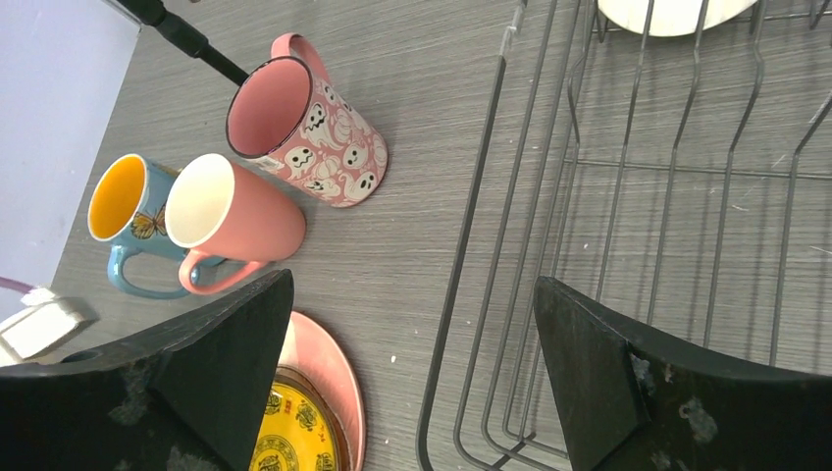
**If this photo were printed on clear film and viewed from the back, would the blue handle be on the right or left of the pink mug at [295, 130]?
A) right B) left**
A) right

**In standard image coordinates, where y grows downward, which of the blue handle or the pink mug has the larger y value?
A) the pink mug B) the blue handle**
B) the blue handle

**If you swept your gaze across the photo from one side edge to the other, which edge, right or left, should you start from to reach the blue handle as late as possible?
A) right B) left**
A) right

